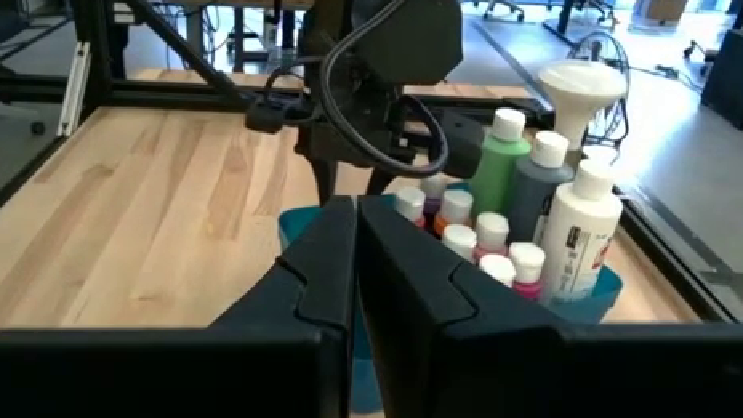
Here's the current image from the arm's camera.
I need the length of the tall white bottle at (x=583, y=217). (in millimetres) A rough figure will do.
114
